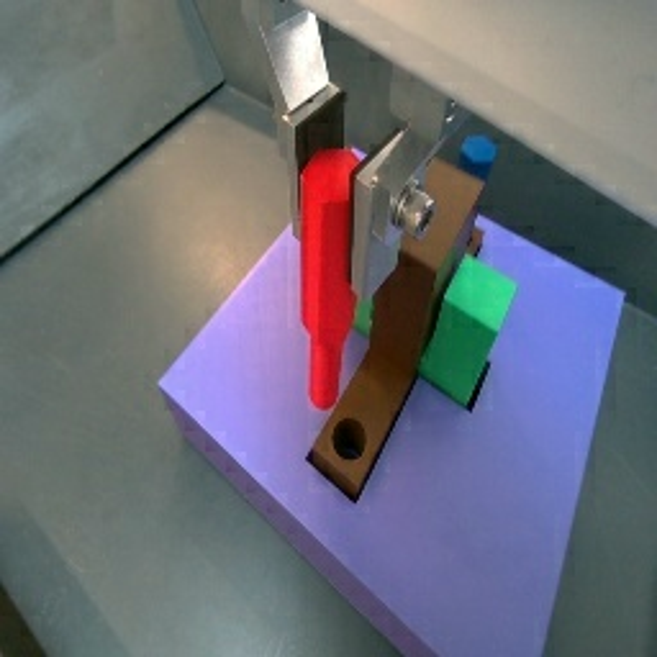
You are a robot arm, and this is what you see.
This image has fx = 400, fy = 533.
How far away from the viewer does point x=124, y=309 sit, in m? 0.345 metres
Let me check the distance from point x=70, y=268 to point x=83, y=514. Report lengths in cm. 18.4 centimetres
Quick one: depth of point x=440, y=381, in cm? 24.3 centimetres
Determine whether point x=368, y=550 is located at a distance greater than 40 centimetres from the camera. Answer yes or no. No
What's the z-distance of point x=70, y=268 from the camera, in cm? 36.7 centimetres
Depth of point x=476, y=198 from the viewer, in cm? 20.8 centimetres
